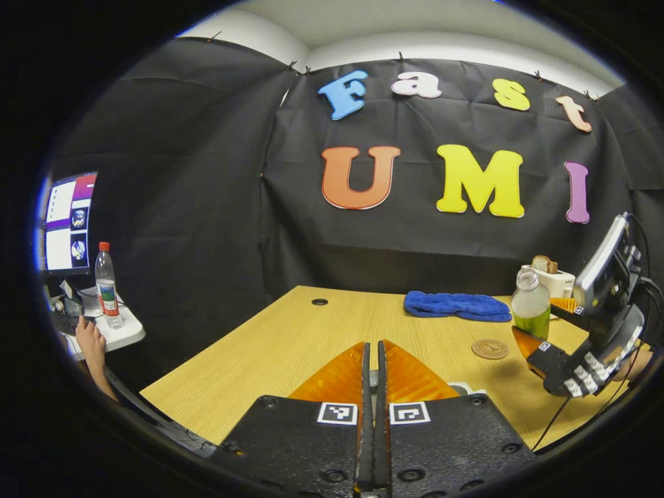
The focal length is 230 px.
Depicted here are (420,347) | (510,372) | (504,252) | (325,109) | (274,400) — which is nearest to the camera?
(274,400)

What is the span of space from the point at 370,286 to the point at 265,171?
0.706 metres

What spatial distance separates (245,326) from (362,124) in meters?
0.935

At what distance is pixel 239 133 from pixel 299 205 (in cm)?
47.0

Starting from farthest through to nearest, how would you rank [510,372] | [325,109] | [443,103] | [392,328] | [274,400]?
[325,109]
[443,103]
[392,328]
[510,372]
[274,400]

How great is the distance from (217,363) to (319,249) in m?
0.600

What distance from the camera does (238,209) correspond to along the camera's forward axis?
2.700ft

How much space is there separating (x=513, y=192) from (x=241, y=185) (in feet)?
3.431

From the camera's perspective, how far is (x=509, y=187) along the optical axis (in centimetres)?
56.8

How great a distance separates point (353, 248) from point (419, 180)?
1.213 feet

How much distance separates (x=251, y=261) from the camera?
88.1 centimetres

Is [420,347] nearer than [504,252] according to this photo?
Yes

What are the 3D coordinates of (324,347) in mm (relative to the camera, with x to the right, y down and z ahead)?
(-22, 228, 413)

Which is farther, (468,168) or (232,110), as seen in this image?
(232,110)

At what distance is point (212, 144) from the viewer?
0.684 meters

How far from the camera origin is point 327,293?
76.2cm

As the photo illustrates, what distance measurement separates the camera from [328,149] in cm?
85.0

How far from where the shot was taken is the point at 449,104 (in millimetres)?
641

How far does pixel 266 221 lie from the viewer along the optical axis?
0.901m

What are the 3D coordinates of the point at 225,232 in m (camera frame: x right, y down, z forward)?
(-0.418, -0.073, 0.785)

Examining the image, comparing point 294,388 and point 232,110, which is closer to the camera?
point 294,388

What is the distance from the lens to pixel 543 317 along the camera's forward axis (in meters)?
0.165

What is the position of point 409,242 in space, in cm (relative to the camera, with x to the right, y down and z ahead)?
(26.2, -2.6, 72.0)
